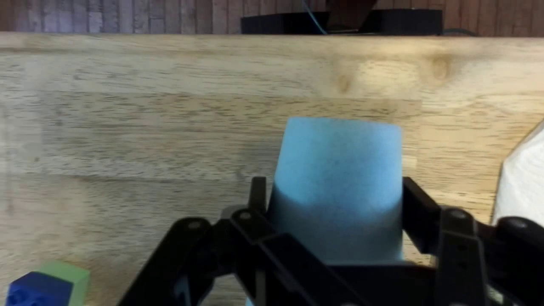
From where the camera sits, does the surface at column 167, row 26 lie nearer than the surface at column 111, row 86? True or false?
False.
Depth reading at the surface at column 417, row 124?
222 mm.
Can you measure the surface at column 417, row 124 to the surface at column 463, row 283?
163 mm.
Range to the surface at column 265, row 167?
232 mm.
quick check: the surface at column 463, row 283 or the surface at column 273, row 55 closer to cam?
The surface at column 463, row 283.
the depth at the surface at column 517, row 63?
213 mm.
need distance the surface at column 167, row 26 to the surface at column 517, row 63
1139 mm.
